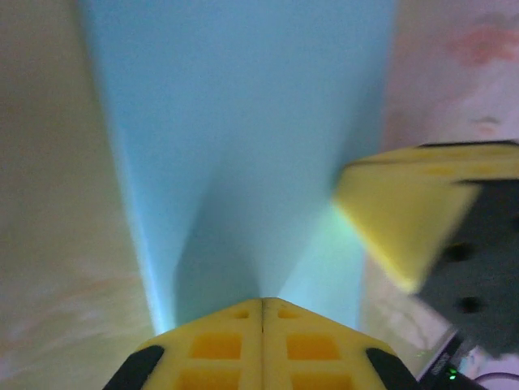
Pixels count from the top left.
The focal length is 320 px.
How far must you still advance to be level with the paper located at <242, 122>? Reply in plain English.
The axial distance from the jaws to the paper located at <242, 122> is 0.8 cm.
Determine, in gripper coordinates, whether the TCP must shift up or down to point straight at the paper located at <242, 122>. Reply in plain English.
To aim directly at the paper located at <242, 122>, the end effector must shift, in its own frame, up.
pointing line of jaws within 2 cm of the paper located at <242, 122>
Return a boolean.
False
